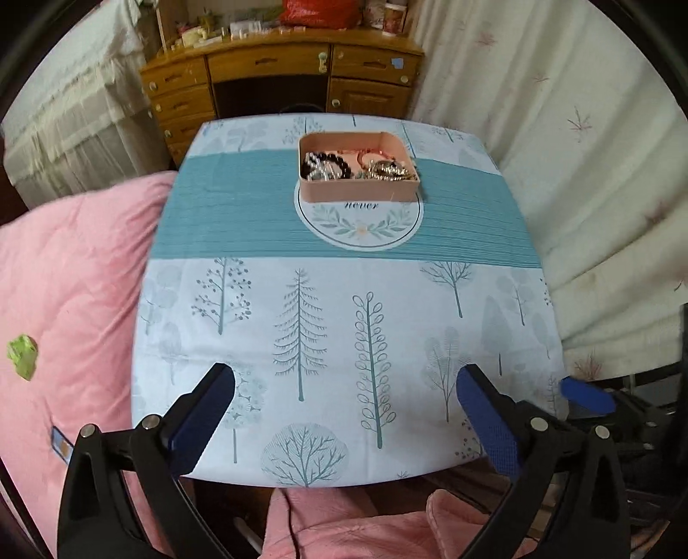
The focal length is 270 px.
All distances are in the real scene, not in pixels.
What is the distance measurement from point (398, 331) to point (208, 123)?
0.586 m

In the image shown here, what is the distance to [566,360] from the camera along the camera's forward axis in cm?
32.4

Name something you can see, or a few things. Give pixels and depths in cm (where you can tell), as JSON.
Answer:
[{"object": "pink box", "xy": [359, 189], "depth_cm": 36.8}, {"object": "cream curtain", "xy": [580, 150]}, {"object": "teal band", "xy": [241, 214]}, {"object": "dark bead bracelet", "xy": [325, 165]}, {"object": "pink quilt", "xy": [72, 280]}, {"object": "wooden dresser", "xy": [280, 87], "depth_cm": 96.5}]

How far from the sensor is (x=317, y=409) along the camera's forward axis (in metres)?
0.280

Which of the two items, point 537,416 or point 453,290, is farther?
point 453,290

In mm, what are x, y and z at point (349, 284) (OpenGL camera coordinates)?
(9, 10, -340)

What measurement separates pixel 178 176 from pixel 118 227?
10.96 inches

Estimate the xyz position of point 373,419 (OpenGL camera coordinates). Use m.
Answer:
(0.035, -0.147, -0.281)

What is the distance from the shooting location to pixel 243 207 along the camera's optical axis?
372 millimetres

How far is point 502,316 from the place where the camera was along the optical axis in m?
0.344

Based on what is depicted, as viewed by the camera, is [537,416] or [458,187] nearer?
[537,416]

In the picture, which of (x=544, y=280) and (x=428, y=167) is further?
(x=428, y=167)

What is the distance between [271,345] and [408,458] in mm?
215

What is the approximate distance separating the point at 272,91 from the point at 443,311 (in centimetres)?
138.5

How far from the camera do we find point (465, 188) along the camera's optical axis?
0.436 m

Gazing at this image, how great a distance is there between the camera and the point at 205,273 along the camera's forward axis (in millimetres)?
328

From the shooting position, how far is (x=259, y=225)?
36.2cm

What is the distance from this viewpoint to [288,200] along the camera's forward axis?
0.383 metres
